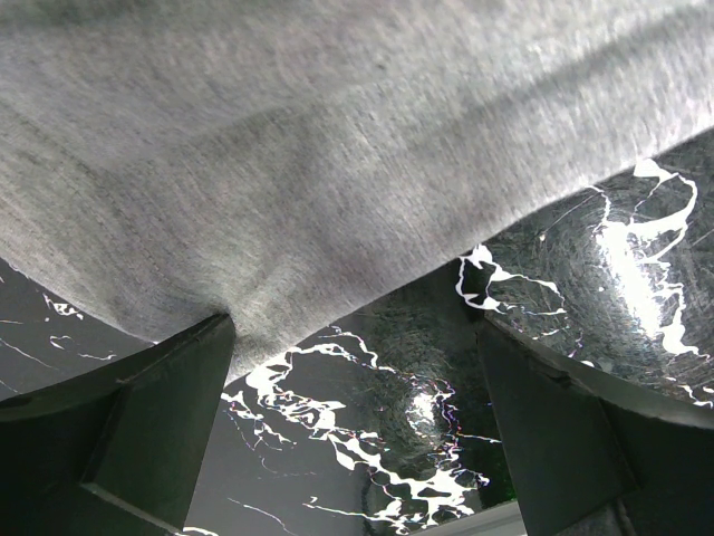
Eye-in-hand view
Compute the distance between the fingertips and the grey cloth at pixel (269, 162). (in cm) Round it.

Roughly 6 cm

